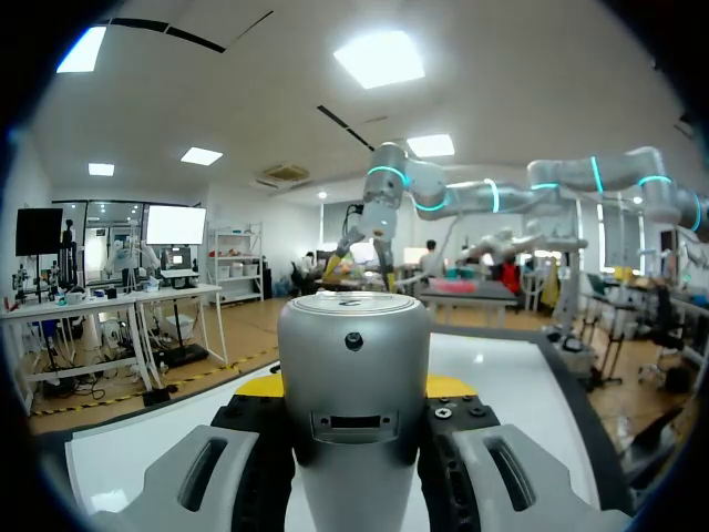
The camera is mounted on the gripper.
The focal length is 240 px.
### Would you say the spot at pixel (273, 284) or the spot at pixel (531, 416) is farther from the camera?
The spot at pixel (273, 284) is further away.

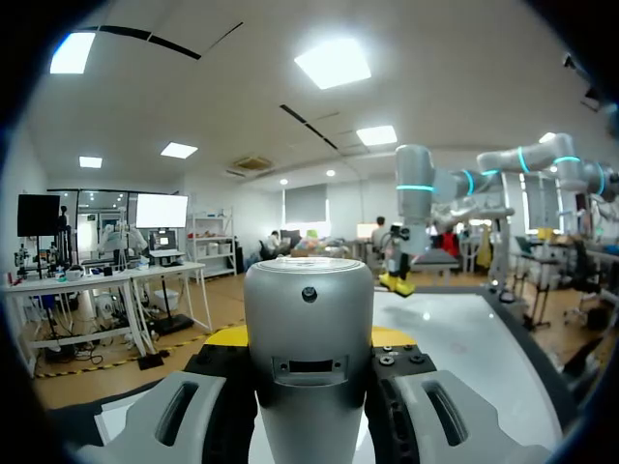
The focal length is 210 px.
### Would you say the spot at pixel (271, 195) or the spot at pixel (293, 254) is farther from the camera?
The spot at pixel (271, 195) is further away.

